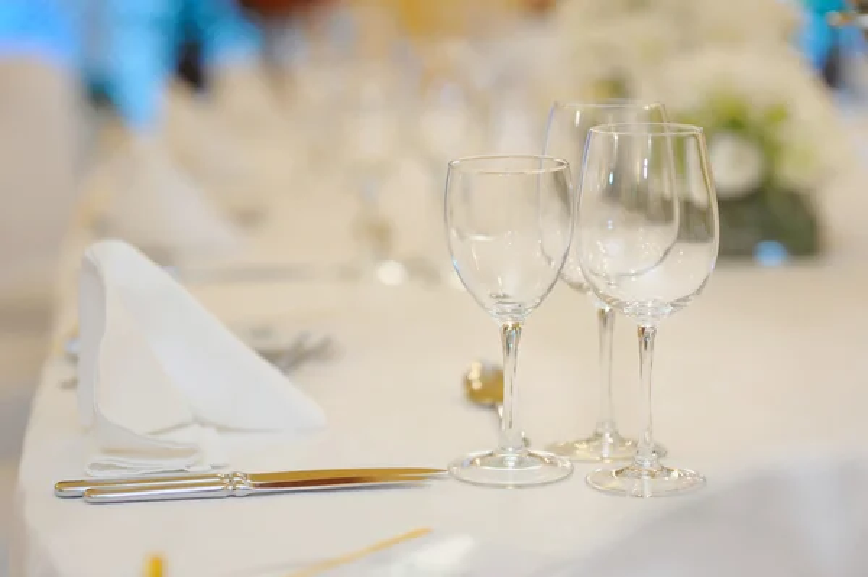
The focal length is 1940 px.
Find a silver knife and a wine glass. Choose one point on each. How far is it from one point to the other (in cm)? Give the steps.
Silver knife: at (243, 479), depth ~ 106.7 cm
Wine glass: at (645, 256), depth ~ 105.2 cm
Difference in the image plane ~ 25.1 cm
Depth difference = 106.7 - 105.2 = 1.5 cm
Total distance = sqrt(difference in the image plane**2 + depth difference**2) = sqrt(25.1**2 + 1.5**2) = 25.1 cm
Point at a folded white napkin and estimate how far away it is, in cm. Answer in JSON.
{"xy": [168, 373], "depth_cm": 116.7}
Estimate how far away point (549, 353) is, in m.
1.396
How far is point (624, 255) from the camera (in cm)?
105.5
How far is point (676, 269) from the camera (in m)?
1.053
